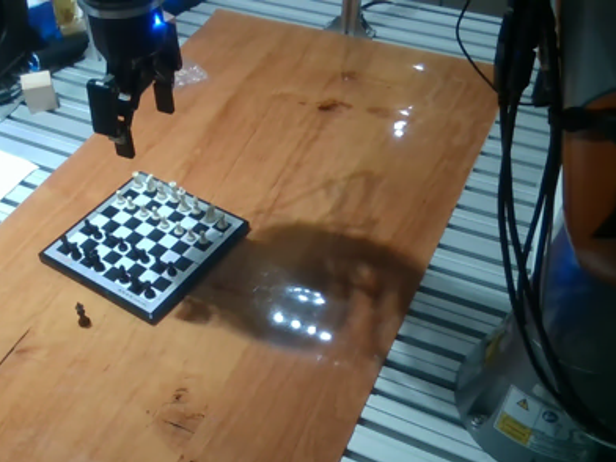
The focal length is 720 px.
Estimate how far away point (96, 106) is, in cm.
74.1
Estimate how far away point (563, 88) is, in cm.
51.0
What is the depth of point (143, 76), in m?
0.761
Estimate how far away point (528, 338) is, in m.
0.696
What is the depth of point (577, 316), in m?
0.666
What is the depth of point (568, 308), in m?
0.671
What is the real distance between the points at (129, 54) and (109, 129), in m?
0.080
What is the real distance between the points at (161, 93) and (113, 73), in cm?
10.9
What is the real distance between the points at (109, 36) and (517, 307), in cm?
48.3
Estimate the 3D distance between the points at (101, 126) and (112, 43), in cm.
8.7
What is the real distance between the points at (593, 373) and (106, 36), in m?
0.564
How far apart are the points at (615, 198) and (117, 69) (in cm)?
48.1
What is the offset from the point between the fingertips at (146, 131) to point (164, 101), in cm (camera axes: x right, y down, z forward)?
1.9, -3.8, 1.4
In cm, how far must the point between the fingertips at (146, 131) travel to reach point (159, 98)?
4.6
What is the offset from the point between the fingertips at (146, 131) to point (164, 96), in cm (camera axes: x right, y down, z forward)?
1.9, -4.3, 0.9
